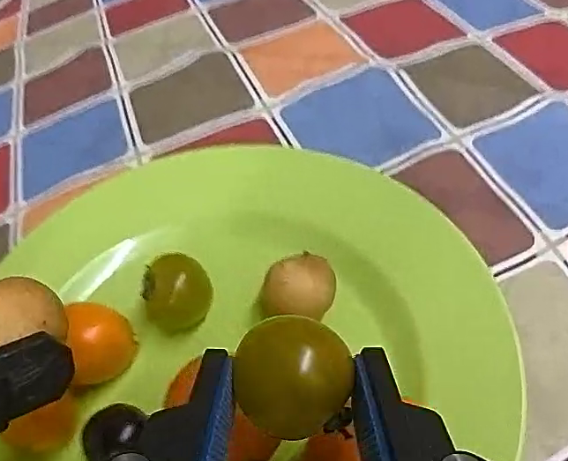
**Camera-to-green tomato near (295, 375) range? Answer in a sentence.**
The green tomato near (295, 375) is at a depth of 11.0 cm.

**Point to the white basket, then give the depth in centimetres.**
I'd need a view that shows the white basket, and this one doesn't.

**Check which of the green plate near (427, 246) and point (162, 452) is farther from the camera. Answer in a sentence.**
Measured from the camera, the farther of the green plate near (427, 246) and point (162, 452) is the green plate near (427, 246).

